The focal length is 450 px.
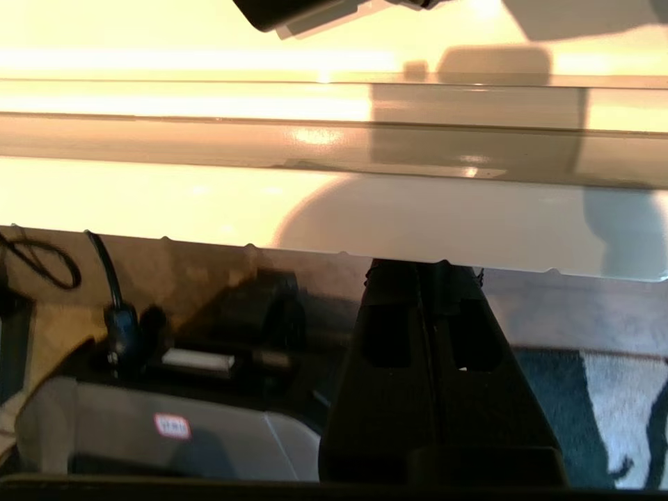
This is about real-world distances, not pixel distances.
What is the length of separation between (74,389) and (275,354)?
0.585ft

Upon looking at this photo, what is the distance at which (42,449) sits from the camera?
0.479 metres

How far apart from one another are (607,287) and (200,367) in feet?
1.522

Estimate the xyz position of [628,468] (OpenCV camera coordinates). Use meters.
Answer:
(0.411, 0.305, 0.585)

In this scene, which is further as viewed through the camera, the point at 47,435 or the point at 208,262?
the point at 208,262

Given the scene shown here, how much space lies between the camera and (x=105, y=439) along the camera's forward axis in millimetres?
440

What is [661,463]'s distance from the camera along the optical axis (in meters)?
0.567

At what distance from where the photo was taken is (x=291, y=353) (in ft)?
1.446

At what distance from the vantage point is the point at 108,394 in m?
0.410

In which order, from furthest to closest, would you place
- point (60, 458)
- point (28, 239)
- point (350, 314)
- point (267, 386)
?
point (28, 239)
point (350, 314)
point (60, 458)
point (267, 386)

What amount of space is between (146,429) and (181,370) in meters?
0.062

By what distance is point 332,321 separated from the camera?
0.627 m

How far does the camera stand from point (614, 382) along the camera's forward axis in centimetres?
54.0

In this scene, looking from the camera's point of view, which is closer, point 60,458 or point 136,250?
point 60,458

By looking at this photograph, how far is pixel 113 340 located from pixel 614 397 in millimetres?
588

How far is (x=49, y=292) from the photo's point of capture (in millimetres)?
745

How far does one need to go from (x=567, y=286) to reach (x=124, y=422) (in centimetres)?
49.4

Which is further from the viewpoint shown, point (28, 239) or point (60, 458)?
point (28, 239)

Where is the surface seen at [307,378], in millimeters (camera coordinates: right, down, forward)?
(-23, 115, 407)

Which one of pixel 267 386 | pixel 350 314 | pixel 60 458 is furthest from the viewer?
pixel 350 314

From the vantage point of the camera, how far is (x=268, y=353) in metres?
0.442

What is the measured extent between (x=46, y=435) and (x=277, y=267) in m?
0.302

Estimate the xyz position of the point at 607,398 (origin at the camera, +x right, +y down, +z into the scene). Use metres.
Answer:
(0.357, 0.193, 0.551)
